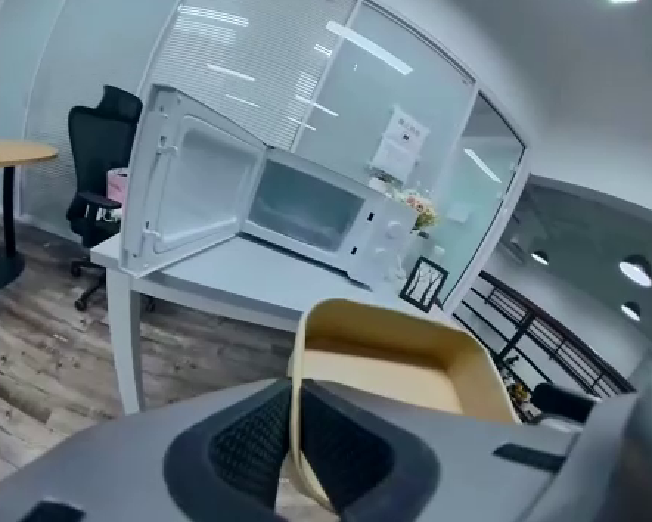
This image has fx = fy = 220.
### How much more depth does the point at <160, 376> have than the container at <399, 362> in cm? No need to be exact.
About 58 cm.

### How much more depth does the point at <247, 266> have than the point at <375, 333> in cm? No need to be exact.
About 29 cm.

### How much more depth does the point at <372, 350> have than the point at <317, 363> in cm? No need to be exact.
About 2 cm.

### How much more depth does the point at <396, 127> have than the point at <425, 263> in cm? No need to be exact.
About 73 cm.

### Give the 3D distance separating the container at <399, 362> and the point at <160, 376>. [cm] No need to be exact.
The distance is about 106 cm.

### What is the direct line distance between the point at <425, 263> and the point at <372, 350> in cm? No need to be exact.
Straight line: 65 cm.

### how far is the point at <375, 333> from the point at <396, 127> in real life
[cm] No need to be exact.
roughly 172 cm

